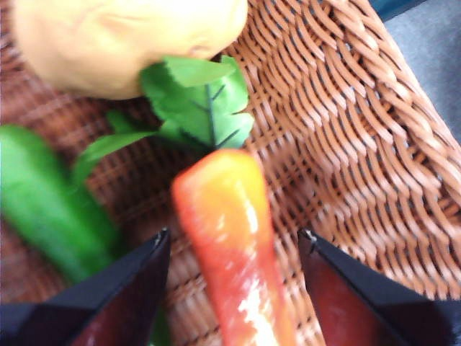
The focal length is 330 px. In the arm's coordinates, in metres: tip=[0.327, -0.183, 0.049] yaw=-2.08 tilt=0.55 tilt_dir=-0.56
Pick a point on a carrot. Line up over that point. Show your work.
Carrot: at (231, 244)
Where the gripper would land: (235, 239)
Offset right in the image ≈ -0.002 m
Offset up in the image ≈ -0.001 m
Image right, in the arm's axes = (cos(yaw), sin(yaw)) = (cos(-2.08), sin(-2.08)) = (-0.487, -0.873)
Image up, in the arm's axes = (-sin(yaw), cos(yaw)) = (0.873, -0.487)
Move = offset right × image right + offset up × image up = -0.002 × (-0.487, -0.873) + (-0.001) × (0.873, -0.487) = (0.000, 0.002) m
Goal = tip + move = (0.327, -0.183) + (0.000, 0.002) = (0.327, -0.181) m
Distance to move = √(0.000² + 0.002²) = 0.002 m
Lined up to begin with (within 0.02 m)? 0.002 < 0.02, so yes
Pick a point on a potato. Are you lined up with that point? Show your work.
Potato: at (123, 43)
Where the gripper would land: (235, 239)
Offset right in the image ≈ -0.041 m
Offset up in the image ≈ 0.071 m
Image right, in the arm's axes = (cos(yaw), sin(yaw)) = (cos(-2.08), sin(-2.08)) = (-0.487, -0.873)
Image up, in the arm's axes = (-sin(yaw), cos(yaw)) = (0.873, -0.487)
Move = offset right × image right + offset up × image up = -0.041 × (-0.487, -0.873) + 0.071 × (0.873, -0.487) = (0.082, 0.001) m
Goal = tip + move = (0.327, -0.183) + (0.082, 0.001) = (0.409, -0.182) m
Distance to move = √(0.082² + 0.001²) = 0.082 m
Lined up (within 0.02 m)? 0.082 ≥ 0.02, so no
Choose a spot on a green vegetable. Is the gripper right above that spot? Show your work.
Green vegetable: at (43, 194)
Where the gripper would land: (235, 239)
Offset right in the image ≈ -0.076 m
Offset up in the image ≈ 0.018 m
Image right, in the arm's axes = (cos(yaw), sin(yaw)) = (cos(-2.08), sin(-2.08)) = (-0.487, -0.873)
Image up, in the arm's axes = (-sin(yaw), cos(yaw)) = (0.873, -0.487)
Move = offset right × image right + offset up × image up = -0.076 × (-0.487, -0.873) + 0.018 × (0.873, -0.487) = (0.053, 0.058) m
Goal = tip + move = (0.327, -0.183) + (0.053, 0.058) = (0.380, -0.125) m
Distance to move = √(0.053² + 0.058²) = 0.079 m
Lined up (within 0.02 m)? 0.079 ≥ 0.02, so no
